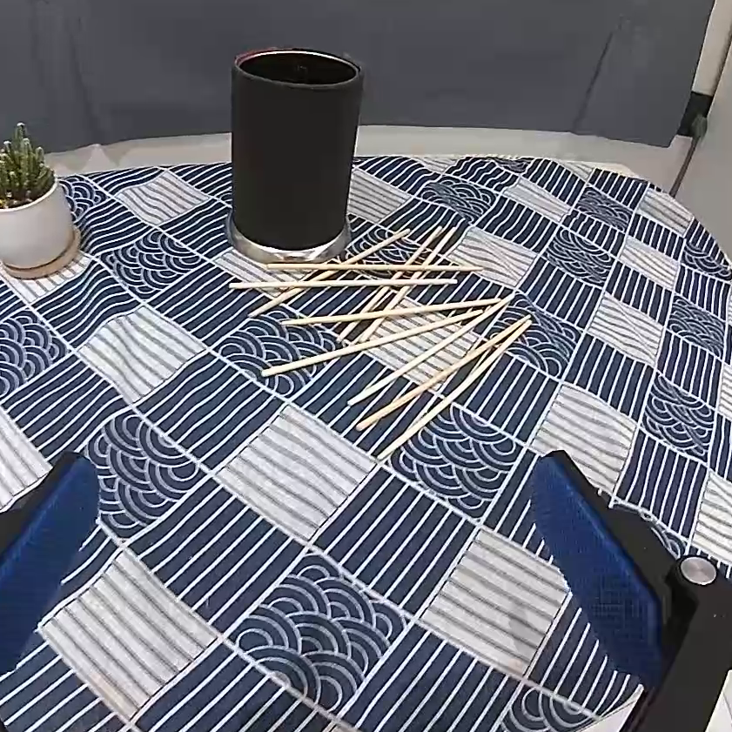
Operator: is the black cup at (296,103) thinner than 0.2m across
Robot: yes
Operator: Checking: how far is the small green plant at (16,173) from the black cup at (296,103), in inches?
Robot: My estimate is 9.2in.
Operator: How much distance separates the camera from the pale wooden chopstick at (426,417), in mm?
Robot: The depth is 351mm.
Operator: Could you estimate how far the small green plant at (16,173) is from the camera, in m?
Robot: Approximately 0.382m.
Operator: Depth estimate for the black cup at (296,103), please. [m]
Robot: The depth is 0.373m.
